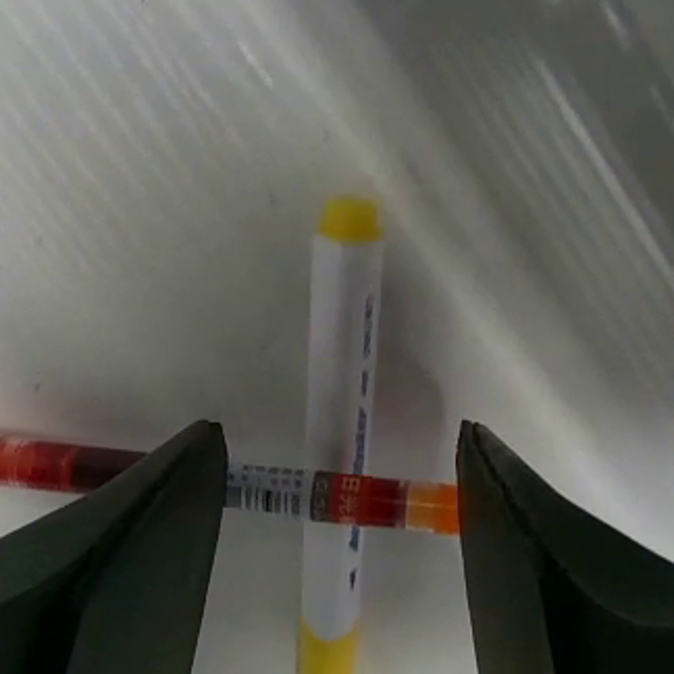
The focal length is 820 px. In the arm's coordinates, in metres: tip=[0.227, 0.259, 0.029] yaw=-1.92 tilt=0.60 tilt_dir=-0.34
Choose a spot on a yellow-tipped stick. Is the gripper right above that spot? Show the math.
Yellow-tipped stick: pixel (342, 363)
Spot straight below the gripper: (342, 415)
Offset right in the picture ~ -0.001 m
Offset up in the picture ~ 0.010 m
Picture right, in the arm's axes = (cos(yaw), sin(yaw)) = (cos(-1.92), sin(-1.92)) = (-0.342, -0.940)
Picture up, in the arm's axes = (-sin(yaw), cos(yaw)) = (0.940, -0.342)
Move = offset right * picture right + offset up * picture up = -0.001 * (-0.342, -0.940) + 0.010 * (0.940, -0.342) = (0.010, -0.002) m
New position = tip + move = (0.227, 0.259) + (0.010, -0.002) = (0.237, 0.257) m
Length of the move = sqrt(0.010**2 + (-0.002)**2) = 0.010 m
Lined up (within 0.02 m)? 0.010 < 0.02, so yes
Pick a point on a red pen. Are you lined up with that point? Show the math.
Red pen: pixel (19, 460)
Spot straight below the gripper: (342, 415)
Offset right in the picture ~ -0.066 m
Offset up in the picture ~ -0.010 m
Picture right, in the arm's axes = (cos(yaw), sin(yaw)) = (cos(-1.92), sin(-1.92)) = (-0.342, -0.940)
Picture up, in the arm's axes = (-sin(yaw), cos(yaw)) = (0.940, -0.342)
Move = offset right * picture right + offset up * picture up = -0.066 * (-0.342, -0.940) + (-0.010) * (0.940, -0.342) = (0.013, 0.065) m
New position = tip + move = (0.227, 0.259) + (0.013, 0.065) = (0.240, 0.324) m
Length of the move = sqrt(0.013**2 + 0.065**2) = 0.066 m
Lined up (within 0.02 m)? 0.066 >= 0.02, so no
